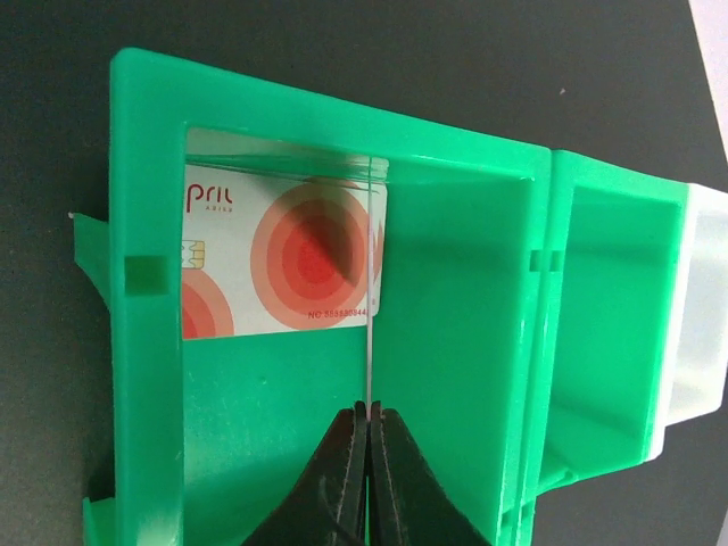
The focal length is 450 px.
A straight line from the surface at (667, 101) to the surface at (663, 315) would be 9.6 inches long.
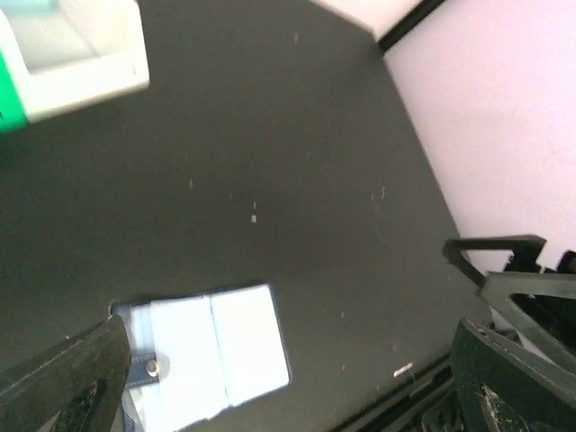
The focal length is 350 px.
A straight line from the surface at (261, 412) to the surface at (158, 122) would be 12.0 inches long.
